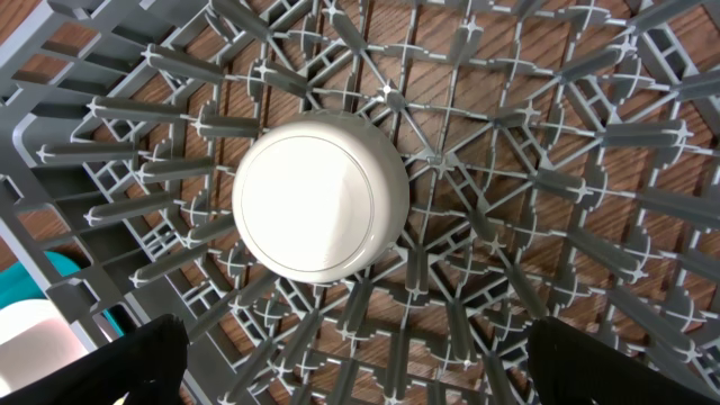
Between point 348,367 and point 531,207, the lens is nearest to point 531,207.
Between point 213,52 and point 584,20, the lens is nearest to point 584,20.
Point 226,29 appears at a camera distance of 11.1 inches.
Looking through the camera, point 573,262 is about 10.6 inches away.
Seen from the camera, point 597,151 lies at a depth of 10.0 inches.
